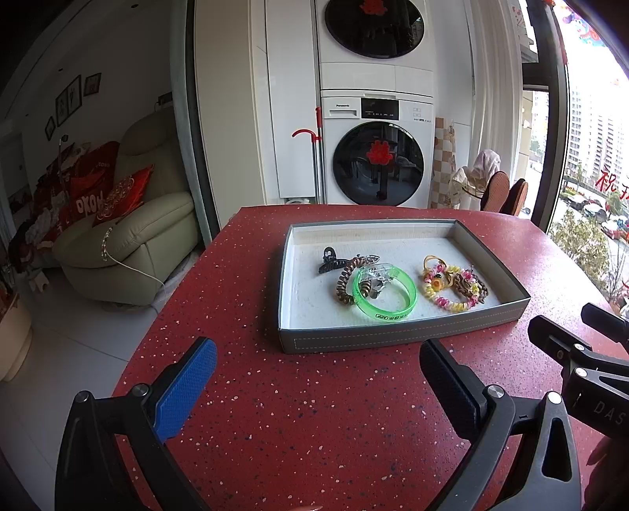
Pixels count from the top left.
Of the grey tray near <401, 338> and the beige sofa near <130, 244>, the camera is farther from the beige sofa.
A string stretched from the grey tray near <401, 338> to the beige sofa near <130, 244> would measure 36.9 inches.
The depth of the red speckled table near <299, 425> is 6.4 inches.
The depth of the spot at pixel <436, 372> is 3.5 inches.
Of the spot at pixel <184, 199> and the spot at pixel <229, 283>, nearest the camera position is the spot at pixel <229, 283>.
The range from the camera to the spot at pixel <171, 168> is 42.7 inches.
The vector from the spot at pixel <289, 80> to the red speckled table near <299, 425> has a length of 52.8 inches.
